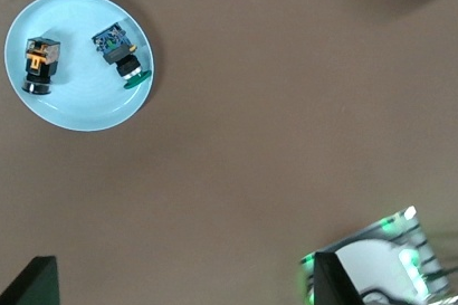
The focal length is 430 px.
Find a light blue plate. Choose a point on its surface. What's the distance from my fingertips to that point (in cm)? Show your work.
Where the fingertips would meet: at (188, 262), depth ~ 16.4 cm
Light blue plate: at (89, 99), depth ~ 58.2 cm
Forward = object depth - fingertip depth = 58.2 - 16.4 = 41.8 cm
Right of the fingertips ~ -15.9 cm
Down from the fingertips ~ -6.0 cm
Straight-line distance = sqrt(forward**2 + right**2 + down**2) = sqrt(41.8**2 + (-15.9)**2 + (-6.0)**2) = 45.1 cm
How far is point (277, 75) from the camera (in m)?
0.580
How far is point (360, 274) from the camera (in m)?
0.652
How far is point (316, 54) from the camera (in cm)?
57.0
